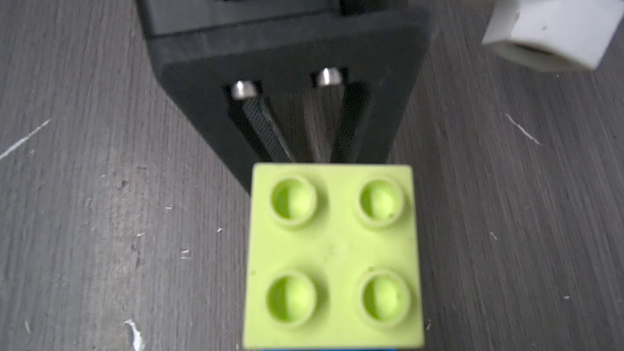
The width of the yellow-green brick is 3.4 centimeters.
